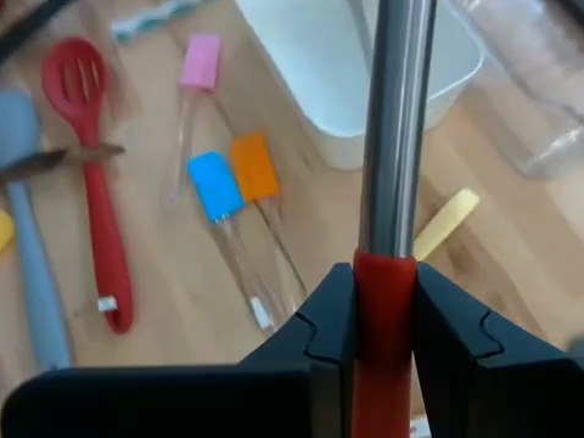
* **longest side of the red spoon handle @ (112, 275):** 14 centimetres
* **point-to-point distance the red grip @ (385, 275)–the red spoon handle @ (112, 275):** 28 centimetres
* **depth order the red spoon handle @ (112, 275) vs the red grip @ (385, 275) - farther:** The red spoon handle
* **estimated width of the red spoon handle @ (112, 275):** 2 centimetres
